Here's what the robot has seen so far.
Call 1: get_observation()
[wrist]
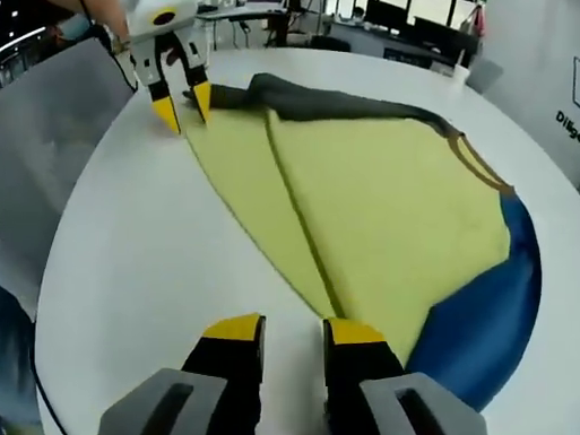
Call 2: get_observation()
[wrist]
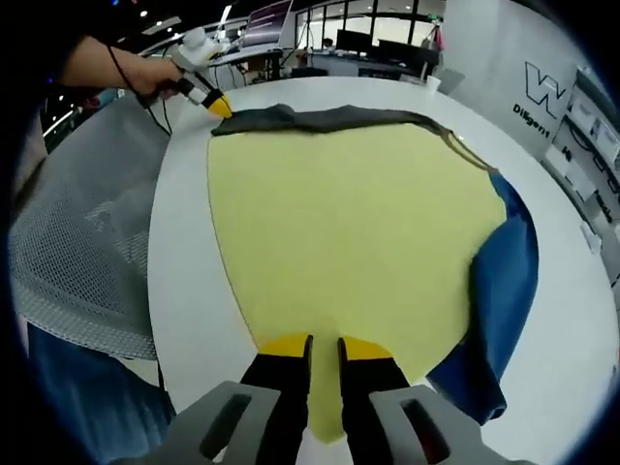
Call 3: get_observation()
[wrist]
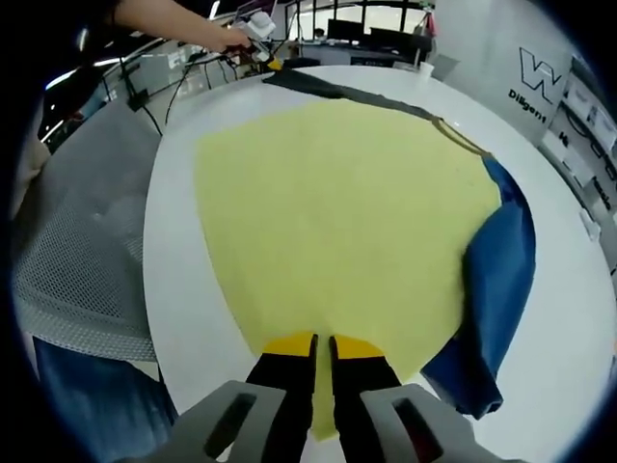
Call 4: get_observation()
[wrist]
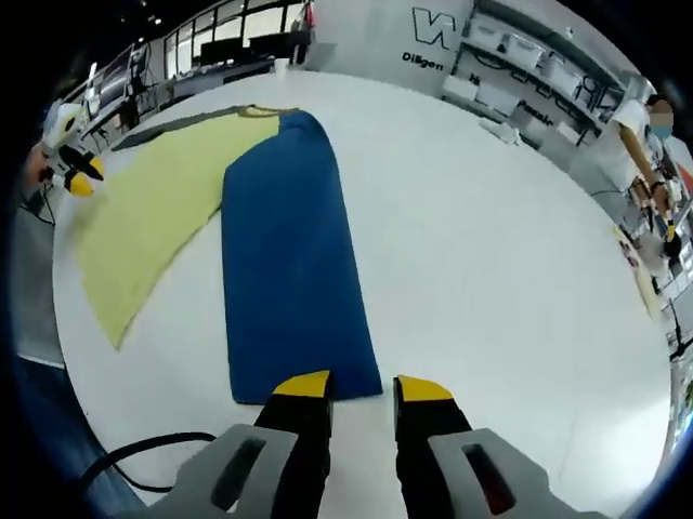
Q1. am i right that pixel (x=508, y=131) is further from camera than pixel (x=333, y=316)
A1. Yes

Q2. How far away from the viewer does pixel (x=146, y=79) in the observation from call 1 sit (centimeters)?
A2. 20.0 cm

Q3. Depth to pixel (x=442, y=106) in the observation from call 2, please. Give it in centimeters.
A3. 51.0 cm

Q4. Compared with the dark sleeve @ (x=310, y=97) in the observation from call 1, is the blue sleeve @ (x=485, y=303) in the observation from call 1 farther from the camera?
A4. No

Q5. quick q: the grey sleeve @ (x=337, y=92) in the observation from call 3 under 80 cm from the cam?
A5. Yes

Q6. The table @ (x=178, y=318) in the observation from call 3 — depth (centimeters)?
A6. 12.2 cm

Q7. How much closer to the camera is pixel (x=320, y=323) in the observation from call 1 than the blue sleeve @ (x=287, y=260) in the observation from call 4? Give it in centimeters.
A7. 2.4 cm

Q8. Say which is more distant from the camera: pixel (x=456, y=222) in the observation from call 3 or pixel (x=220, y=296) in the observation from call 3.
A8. Pixel (x=456, y=222) in the observation from call 3

